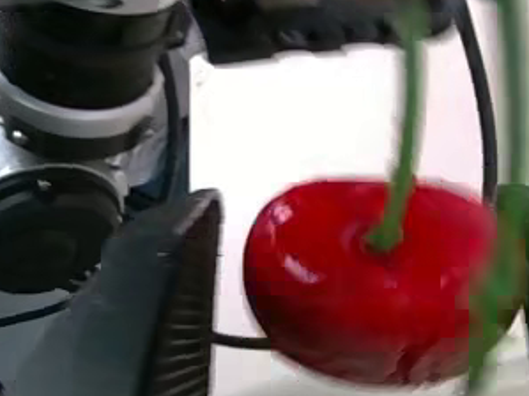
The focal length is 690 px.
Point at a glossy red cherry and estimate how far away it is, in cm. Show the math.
Pixel: (360, 313)
Endpoints: (245, 274), (469, 289)
Size in pixels = √((469 − 245)² + (289 − 274)²) = 225 px
True size ≈ 2.7 cm
Distance = focal length × true size ÷ size in pixels = 690 × 2.7 ÷ 225 = 8.3 cm
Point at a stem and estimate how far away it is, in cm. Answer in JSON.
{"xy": [383, 237], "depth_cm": 8.0}
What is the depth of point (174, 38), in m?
0.247
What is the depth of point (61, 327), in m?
0.064
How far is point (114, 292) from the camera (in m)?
0.067
